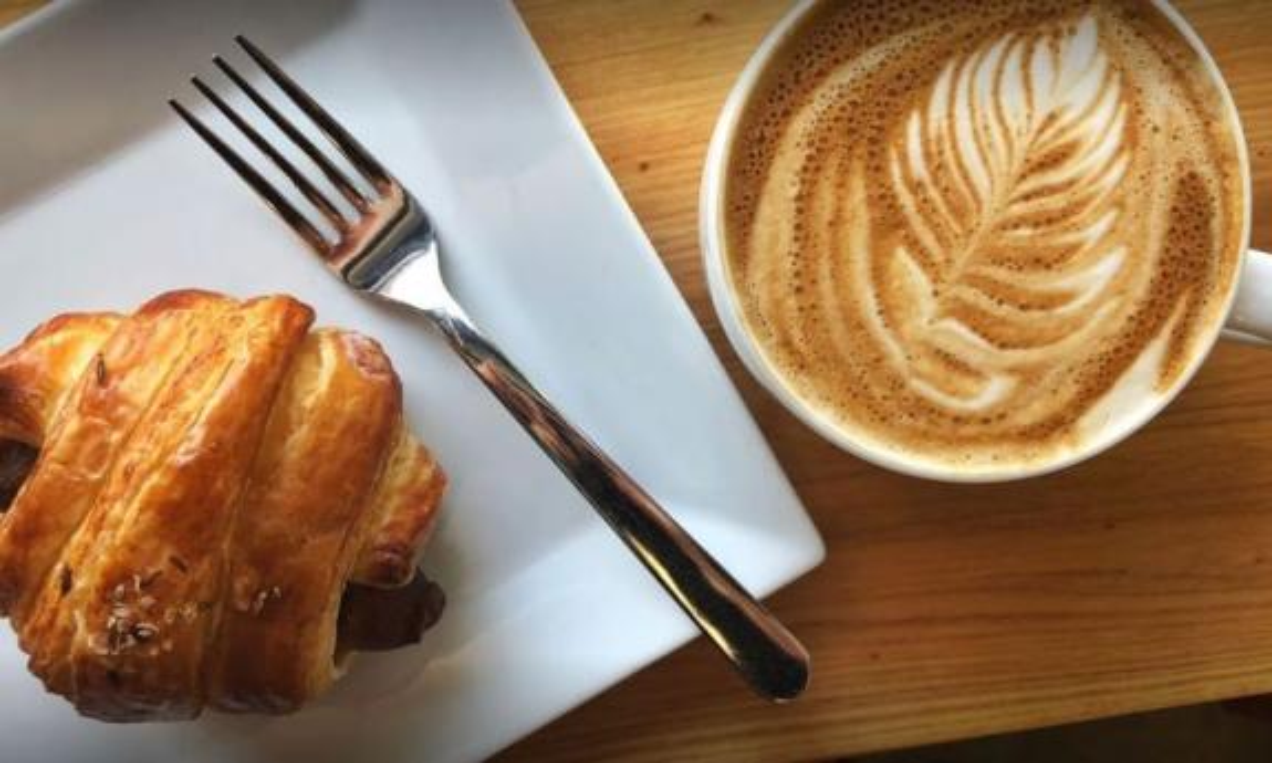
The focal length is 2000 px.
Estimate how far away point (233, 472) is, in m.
0.384
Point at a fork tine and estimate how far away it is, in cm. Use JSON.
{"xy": [275, 158], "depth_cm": 42.2}
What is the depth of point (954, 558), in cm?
44.9
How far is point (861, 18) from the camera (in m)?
0.398
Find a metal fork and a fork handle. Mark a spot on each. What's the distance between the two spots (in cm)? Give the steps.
Metal fork: at (421, 288), depth ≈ 42.9 cm
Fork handle: at (644, 525), depth ≈ 41.0 cm
Difference across the image ≈ 6.9 cm
Depth difference = 42.9 - 41.0 = 1.9 cm
Distance = √(difference across the image² + depth difference²) = √(6.9² + 1.9²) = 7.2 cm
